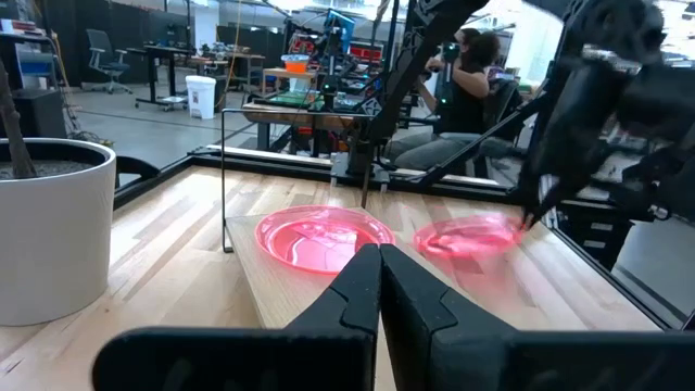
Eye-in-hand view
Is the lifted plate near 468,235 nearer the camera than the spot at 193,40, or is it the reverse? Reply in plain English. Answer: The lifted plate near 468,235 is nearer the lens.
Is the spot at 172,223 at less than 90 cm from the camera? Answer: Yes
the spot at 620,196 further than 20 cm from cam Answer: Yes
